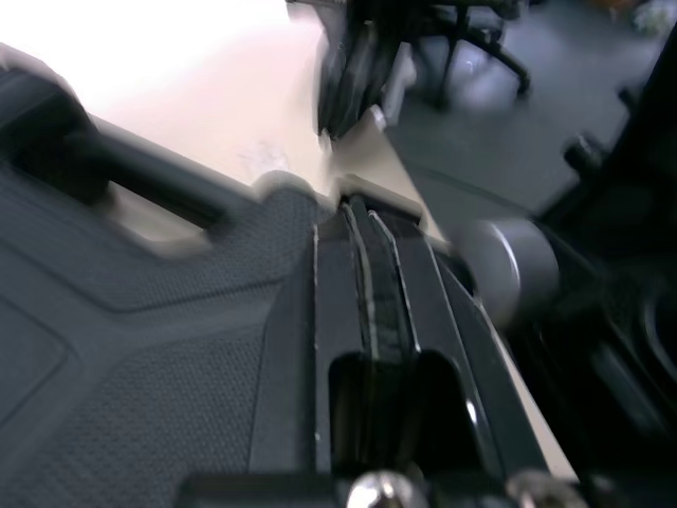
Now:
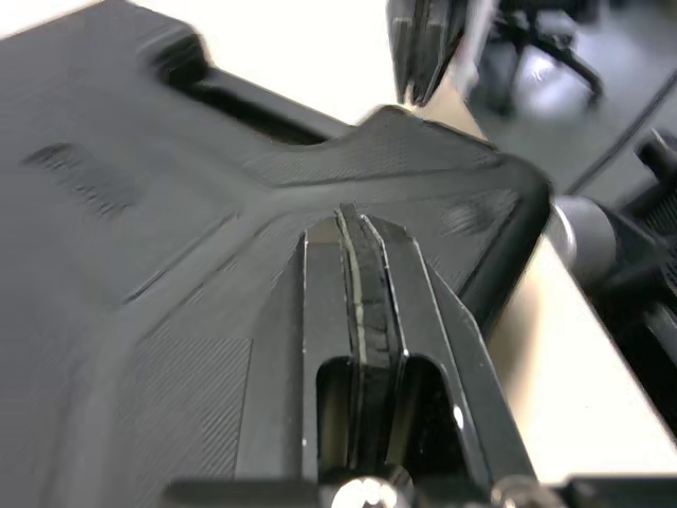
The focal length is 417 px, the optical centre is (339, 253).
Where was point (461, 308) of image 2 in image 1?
on the gripper
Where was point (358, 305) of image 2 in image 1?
moved
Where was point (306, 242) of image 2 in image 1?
on the gripper
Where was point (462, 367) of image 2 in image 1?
on the gripper
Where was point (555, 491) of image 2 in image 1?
on the gripper
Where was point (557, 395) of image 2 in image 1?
out of view
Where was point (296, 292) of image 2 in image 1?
on the gripper
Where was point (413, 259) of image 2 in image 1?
on the gripper
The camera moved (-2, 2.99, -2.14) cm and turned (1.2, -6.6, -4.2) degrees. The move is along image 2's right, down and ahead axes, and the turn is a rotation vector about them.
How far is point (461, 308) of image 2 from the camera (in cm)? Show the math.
Match in image 1: it moves with the camera, so can't triangulate
Depth ≈ 6.3 cm
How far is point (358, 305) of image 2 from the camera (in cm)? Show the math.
Match in image 1: it moved, so can't triangulate
Depth ≈ 6.1 cm
